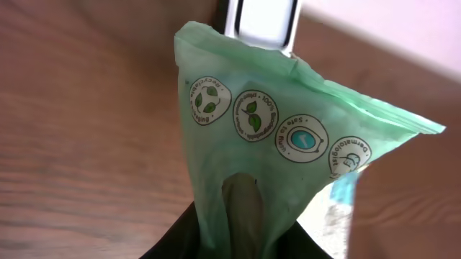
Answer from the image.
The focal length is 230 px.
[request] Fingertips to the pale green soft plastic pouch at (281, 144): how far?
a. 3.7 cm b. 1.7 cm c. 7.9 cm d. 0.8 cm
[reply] a.
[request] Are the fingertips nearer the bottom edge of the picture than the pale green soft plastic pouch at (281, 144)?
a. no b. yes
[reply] b.
